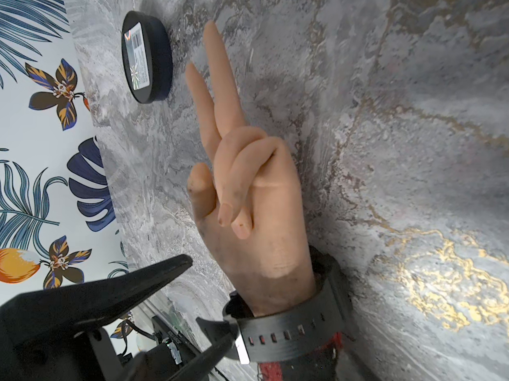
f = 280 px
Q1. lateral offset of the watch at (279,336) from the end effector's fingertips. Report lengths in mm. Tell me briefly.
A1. It comes to 17 mm right.

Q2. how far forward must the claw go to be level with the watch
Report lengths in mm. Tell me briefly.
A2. Close to 46 mm.

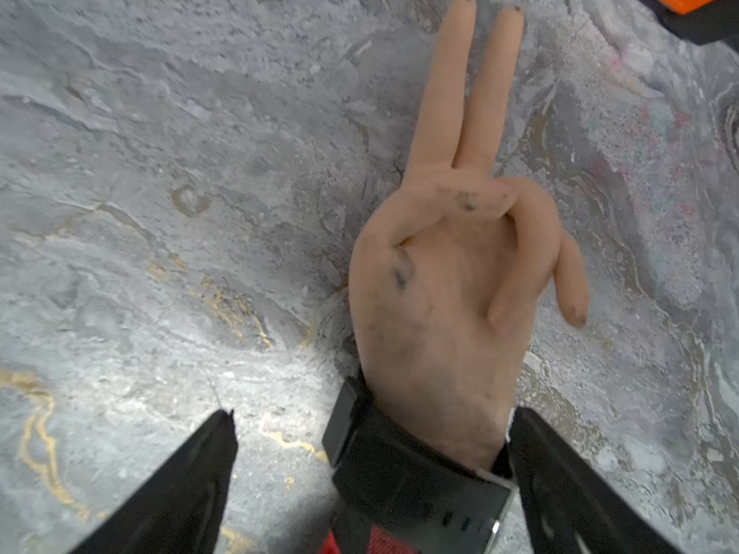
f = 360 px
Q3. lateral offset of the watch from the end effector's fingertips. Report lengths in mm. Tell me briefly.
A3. It comes to 20 mm right.

